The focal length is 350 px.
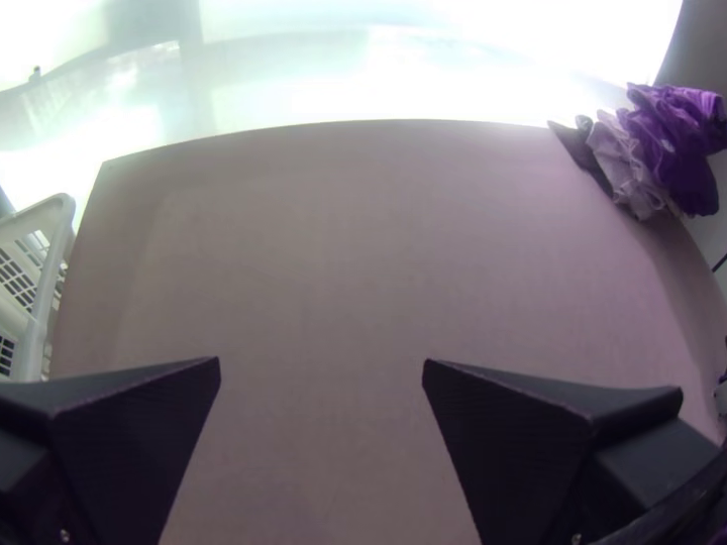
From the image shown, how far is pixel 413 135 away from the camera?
0.544 meters

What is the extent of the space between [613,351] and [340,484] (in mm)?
360

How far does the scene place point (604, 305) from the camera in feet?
1.284

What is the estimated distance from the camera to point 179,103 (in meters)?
0.523

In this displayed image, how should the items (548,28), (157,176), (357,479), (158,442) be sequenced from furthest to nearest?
(548,28) → (157,176) → (357,479) → (158,442)

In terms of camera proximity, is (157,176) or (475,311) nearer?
(475,311)

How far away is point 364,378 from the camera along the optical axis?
303 millimetres

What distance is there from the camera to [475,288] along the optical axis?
0.378 metres

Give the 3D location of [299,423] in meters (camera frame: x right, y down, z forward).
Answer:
(-0.052, 0.128, 0.272)

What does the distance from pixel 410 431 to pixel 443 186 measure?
0.332m

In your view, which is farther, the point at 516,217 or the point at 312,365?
the point at 516,217

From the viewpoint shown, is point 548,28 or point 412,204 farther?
point 548,28

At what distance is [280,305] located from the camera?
1.101 feet

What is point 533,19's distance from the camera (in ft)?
1.818

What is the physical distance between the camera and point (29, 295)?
0.438 metres

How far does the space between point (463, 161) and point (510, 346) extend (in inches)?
12.10

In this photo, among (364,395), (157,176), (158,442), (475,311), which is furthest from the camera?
(157,176)

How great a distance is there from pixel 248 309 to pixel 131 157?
0.363 m

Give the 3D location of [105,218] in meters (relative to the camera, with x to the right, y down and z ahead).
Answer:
(-0.344, -0.076, 0.372)

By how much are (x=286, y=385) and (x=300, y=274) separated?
0.394 feet

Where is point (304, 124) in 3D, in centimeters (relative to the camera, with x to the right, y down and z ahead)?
(-9.2, -24.3, 52.9)

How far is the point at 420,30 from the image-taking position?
549mm

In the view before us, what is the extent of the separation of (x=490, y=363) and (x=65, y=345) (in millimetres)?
450
